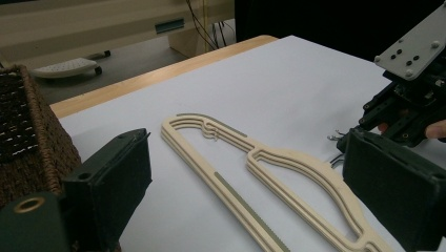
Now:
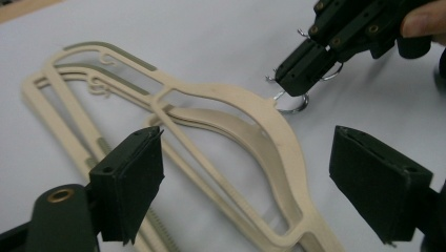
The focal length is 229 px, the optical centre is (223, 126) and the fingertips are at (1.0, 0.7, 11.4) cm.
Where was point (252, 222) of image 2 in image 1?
[331, 232]
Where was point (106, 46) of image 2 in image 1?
[208, 118]
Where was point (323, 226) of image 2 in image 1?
[379, 238]
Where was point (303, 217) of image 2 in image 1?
[365, 232]
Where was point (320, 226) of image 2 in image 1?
[377, 238]
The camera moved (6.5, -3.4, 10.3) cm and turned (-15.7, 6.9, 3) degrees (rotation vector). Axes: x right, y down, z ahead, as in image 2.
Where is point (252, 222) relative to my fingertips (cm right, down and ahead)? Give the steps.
In image 1: (331, 232)
Lens distortion: small
Without the rotation = (331, 232) rotated by (15.7, -6.9, -3) degrees = (295, 156)
Shift in y = 156 - 222 = -66 px
Pixels from centre = 156 - 126 = 30 px
Depth = (focal length * move down - pixels from centre * move ahead) / shift = (229 * (-3.4) - 30 * 10.3) / (-66) = (-778.6 - 309) / (-66) = -1087.6 / (-66) = 16.5 cm
Right of the camera = (x - centre x) * depth / focal length = (252 - 223) * 16.5 / 229 = 2.1 cm
Down from the camera = (y - centre y) * depth / focal length = (222 - 126) * 16.5 / 229 = 6.9 cm
From the fingertips = (right, down, depth) - fingertips = (2.1, 6.9, 16.5) - (1.0, 0.7, 11.4) = (1.1, 6.2, 5.1) cm
If I closed now, would that point be between the fingertips? no
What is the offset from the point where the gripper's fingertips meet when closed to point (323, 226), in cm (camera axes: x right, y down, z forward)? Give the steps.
In image 1: (379, 238)
Lens distortion: small
Without the rotation = (379, 238) rotated by (15.7, -6.9, -3) degrees = (334, 157)
Shift in y = 157 - 226 = -69 px
Pixels from centre = 157 - 126 = 31 px
Depth = (focal length * move down - pixels from centre * move ahead) / shift = (229 * (-3.4) - 31 * 10.3) / (-69) = (-778.6 - 319.3) / (-69) = -1097.9 / (-69) = 15.9 cm
Right of the camera = (x - centre x) * depth / focal length = (323 - 223) * 15.9 / 229 = 6.9 cm
Down from the camera = (y - centre y) * depth / focal length = (226 - 126) * 15.9 / 229 = 6.9 cm
From the fingertips = (right, down, depth) - fingertips = (6.9, 6.9, 15.9) - (1.0, 0.7, 11.4) = (5.9, 6.2, 4.5) cm
If I closed now, would that point be between the fingertips? no
